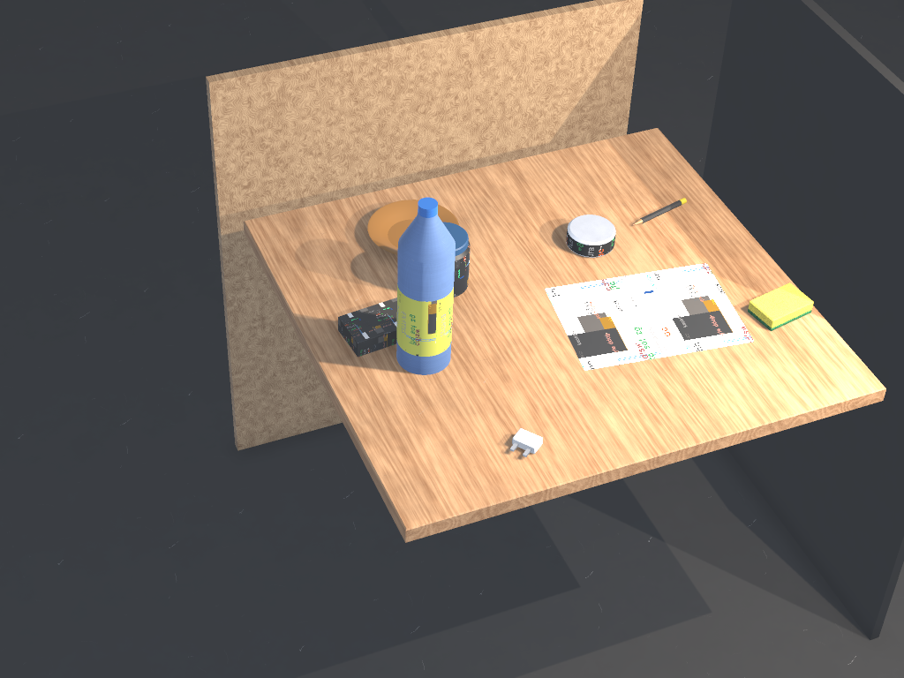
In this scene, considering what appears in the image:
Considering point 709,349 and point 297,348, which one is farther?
point 297,348

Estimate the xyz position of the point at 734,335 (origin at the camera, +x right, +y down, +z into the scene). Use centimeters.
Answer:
(46.9, -0.7, 273.7)

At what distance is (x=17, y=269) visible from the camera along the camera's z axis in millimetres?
3891

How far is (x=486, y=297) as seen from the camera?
2787 mm

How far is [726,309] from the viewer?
2785 mm

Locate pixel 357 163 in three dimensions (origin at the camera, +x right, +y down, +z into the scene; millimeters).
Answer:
(-177, -330, 3110)

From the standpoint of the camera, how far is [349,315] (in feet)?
8.84

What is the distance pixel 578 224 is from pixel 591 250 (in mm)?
58

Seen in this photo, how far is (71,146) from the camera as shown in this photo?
4.26 meters

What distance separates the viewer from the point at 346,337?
8.815ft

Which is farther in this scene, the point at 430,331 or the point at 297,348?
the point at 297,348

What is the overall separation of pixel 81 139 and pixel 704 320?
2.12 m

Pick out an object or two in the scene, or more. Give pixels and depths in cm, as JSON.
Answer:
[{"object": "pencil", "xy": [661, 211], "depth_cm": 296.7}, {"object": "sponge", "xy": [780, 306], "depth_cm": 275.6}]

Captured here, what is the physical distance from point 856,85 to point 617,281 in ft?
1.69

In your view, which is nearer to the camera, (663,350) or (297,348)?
(663,350)

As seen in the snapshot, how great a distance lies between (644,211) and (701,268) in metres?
0.18

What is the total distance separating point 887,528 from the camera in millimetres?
3000

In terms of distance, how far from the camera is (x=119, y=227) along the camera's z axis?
402.2 centimetres
